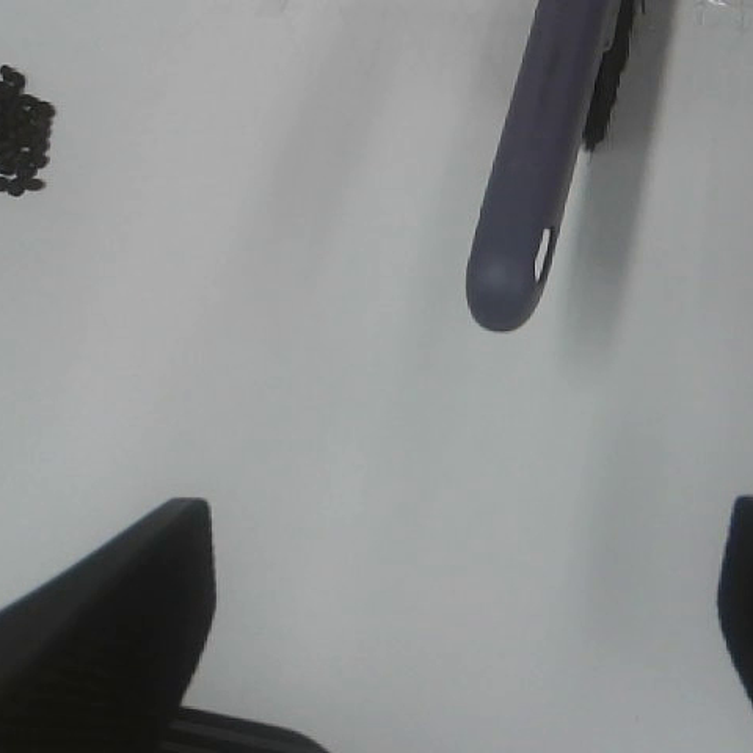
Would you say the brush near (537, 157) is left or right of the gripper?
Right
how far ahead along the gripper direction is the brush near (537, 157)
Around 17.8 cm
